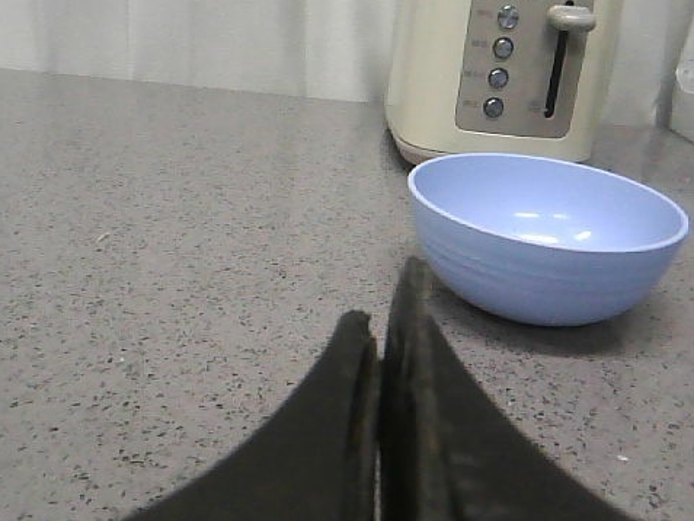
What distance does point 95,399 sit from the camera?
27.0 centimetres

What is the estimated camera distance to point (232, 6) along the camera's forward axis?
725 millimetres

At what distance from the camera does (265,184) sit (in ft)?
1.621

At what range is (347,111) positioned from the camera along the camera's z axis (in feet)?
2.366

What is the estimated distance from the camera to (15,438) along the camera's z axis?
0.249 meters

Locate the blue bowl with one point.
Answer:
(549, 239)

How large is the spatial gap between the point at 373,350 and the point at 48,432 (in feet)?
0.579

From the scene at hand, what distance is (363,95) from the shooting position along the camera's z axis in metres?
0.765

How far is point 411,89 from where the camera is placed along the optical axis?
515 mm

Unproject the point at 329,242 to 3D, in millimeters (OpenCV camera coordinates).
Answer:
(-10, -11, 412)

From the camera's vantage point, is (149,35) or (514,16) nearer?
(514,16)

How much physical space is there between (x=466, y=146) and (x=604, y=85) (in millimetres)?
111

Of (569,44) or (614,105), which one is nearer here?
(569,44)

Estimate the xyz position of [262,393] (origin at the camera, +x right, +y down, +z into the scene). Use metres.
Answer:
(-0.032, 0.050, 0.279)

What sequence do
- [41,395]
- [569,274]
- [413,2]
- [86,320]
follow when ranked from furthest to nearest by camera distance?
[413,2] → [86,320] → [569,274] → [41,395]

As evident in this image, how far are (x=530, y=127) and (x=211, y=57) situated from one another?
0.391 metres

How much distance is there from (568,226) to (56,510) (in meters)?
0.287

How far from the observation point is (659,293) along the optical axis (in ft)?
1.262
